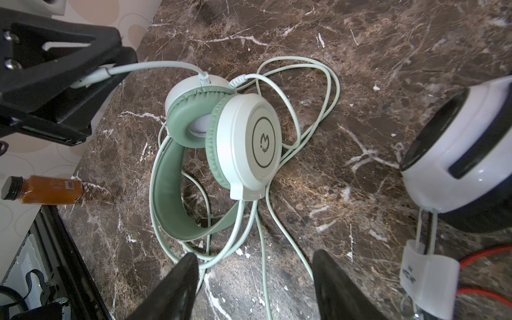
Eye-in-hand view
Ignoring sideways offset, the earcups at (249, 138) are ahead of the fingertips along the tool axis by 9 centimeters.
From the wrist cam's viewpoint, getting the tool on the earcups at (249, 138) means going up.
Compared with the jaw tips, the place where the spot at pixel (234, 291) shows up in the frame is lower.
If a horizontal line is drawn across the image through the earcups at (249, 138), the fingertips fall below it.
